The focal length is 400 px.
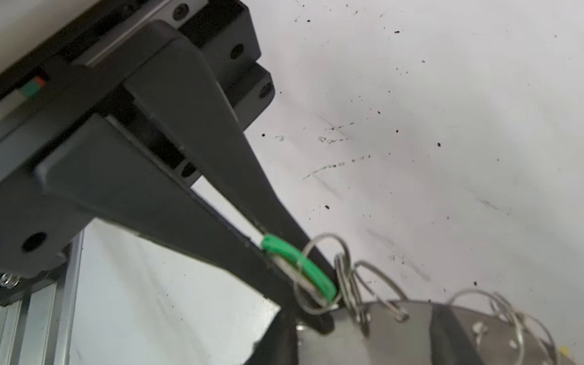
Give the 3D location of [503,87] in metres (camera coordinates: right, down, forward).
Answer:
(0.139, -0.057, 0.238)

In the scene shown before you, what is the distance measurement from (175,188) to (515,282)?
6.94 inches

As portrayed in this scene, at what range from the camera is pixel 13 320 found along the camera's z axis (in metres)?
0.35

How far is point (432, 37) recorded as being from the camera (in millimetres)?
278

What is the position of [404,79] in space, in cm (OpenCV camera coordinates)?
(8.2, -7.1, 27.5)

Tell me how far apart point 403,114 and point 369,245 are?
3.39 inches

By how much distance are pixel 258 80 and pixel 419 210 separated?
129mm

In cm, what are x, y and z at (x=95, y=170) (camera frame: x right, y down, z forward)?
(-4.6, -0.4, 10.7)

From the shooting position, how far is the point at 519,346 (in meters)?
0.11

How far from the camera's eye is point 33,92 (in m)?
0.11

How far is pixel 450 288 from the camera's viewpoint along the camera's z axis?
21.4 cm

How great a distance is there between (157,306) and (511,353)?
23.5cm

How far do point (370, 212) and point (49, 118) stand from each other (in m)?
0.18

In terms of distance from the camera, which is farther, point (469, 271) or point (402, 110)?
point (402, 110)

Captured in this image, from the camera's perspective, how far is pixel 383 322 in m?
0.12

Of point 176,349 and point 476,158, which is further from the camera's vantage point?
point 176,349

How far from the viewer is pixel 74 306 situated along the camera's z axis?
32.8 centimetres

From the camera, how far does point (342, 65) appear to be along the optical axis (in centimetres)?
30.5

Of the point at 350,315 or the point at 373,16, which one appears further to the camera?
the point at 373,16

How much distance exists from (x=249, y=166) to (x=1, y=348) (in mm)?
313

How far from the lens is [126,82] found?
109mm

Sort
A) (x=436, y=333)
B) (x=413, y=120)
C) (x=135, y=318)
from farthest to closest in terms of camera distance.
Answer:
(x=135, y=318)
(x=413, y=120)
(x=436, y=333)

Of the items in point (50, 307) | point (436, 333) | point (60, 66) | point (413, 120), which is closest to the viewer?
point (436, 333)
